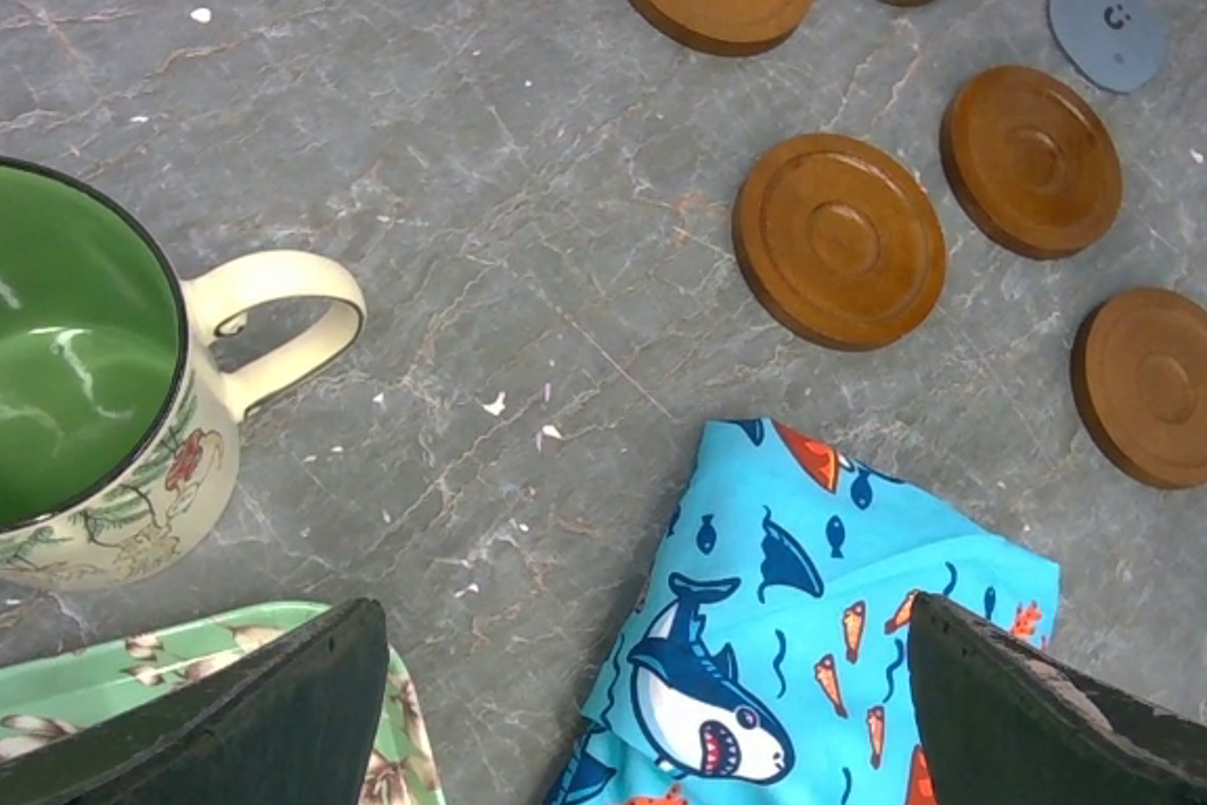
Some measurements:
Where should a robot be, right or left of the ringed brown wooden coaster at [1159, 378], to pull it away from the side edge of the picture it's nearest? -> left
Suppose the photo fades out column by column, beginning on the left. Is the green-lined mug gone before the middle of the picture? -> yes
